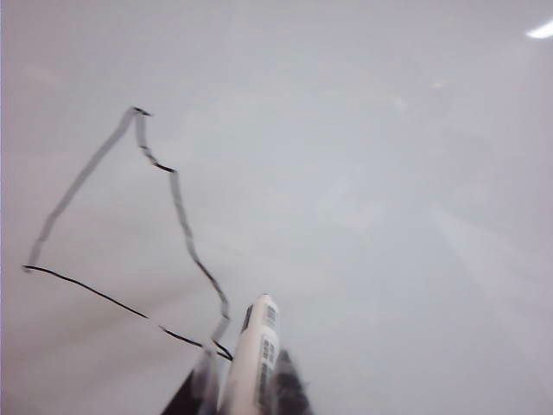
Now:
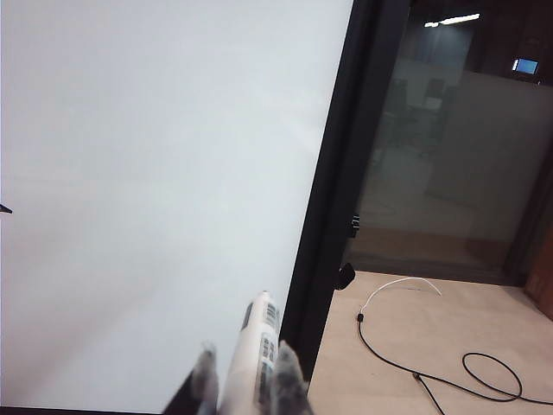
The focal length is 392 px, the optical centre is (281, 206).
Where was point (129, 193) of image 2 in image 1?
[347, 386]
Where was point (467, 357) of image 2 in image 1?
out of view
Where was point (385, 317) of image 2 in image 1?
out of view
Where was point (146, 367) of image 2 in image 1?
out of view
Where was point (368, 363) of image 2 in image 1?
out of view
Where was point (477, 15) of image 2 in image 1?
out of view
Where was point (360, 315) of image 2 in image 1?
out of view
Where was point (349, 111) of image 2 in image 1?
out of view
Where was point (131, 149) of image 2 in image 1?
[366, 348]
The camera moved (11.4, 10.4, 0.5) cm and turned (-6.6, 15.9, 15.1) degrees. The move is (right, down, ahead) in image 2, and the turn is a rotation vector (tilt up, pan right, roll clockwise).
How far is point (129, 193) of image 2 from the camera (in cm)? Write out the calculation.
Match in image 1: (347, 386)
Lens distortion: small
Corrected for the turn = (347, 386) rotated by (6.6, -15.9, -15.1) degrees = (274, 323)
Shift in x = 274 - 129 = 145 px
Pixels from centre = 274 - 281 = -7 px
Depth = (focal length * move right - pixels from centre * move ahead) / shift = (392 * 11.4 - (-7) * 0.5) / 145 = (4468.8 - (-3.5)) / 145 = 4472.3 / 145 = 30.8 cm
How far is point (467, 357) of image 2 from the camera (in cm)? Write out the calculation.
Match in image 1: out of view, so can't triangulate
Estimated depth ~ 178.4 cm
